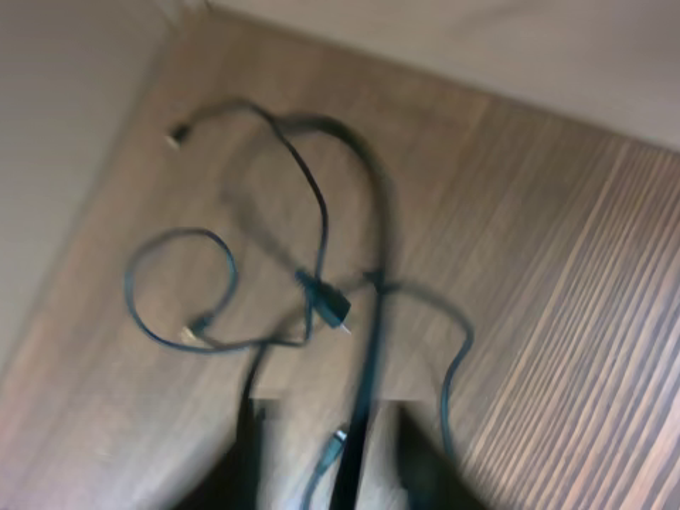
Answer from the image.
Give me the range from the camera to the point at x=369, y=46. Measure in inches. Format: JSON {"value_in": 17.8}
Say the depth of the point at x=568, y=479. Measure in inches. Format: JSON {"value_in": 14.1}
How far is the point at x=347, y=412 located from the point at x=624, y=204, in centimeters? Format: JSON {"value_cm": 29.6}
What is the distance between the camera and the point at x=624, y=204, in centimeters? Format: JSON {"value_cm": 37.8}
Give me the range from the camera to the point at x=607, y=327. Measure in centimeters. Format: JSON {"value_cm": 36.7}
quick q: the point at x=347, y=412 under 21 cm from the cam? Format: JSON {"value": false}
